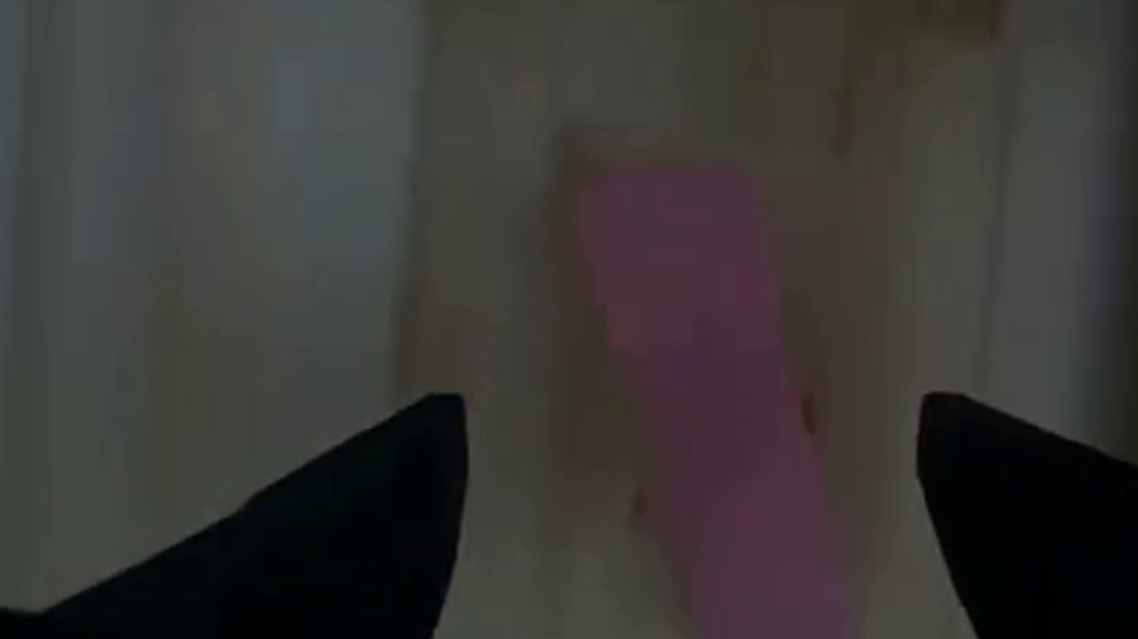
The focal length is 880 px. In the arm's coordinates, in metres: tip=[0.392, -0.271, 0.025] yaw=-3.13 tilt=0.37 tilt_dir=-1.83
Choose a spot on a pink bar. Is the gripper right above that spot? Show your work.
Pink bar: pixel (707, 421)
Going straight down, the gripper lands at: (670, 400)
Gap right in the picture ≈ 0.006 m
Gap up in the picture ≈ -0.004 m
Picture right, in the arm's axes = (cos(yaw), sin(yaw)) = (cos(-3.13), sin(-3.13)) = (-1.000, -0.012)
Picture up, in the arm's axes = (-sin(yaw), cos(yaw)) = (0.012, -1.000)
Move = gap right · picture right + gap up · picture up = 0.006 · (-1.000, -0.012) + (-0.004) · (0.012, -1.000) = (-0.006, 0.004) m
Target = tip + move = (0.392, -0.271) + (-0.006, 0.004) = (0.386, -0.267) m
Length of the move = √((-0.006)² + 0.004²) = 0.007 m
Lined up (within 0.02 m)? 0.007 < 0.02, so yes
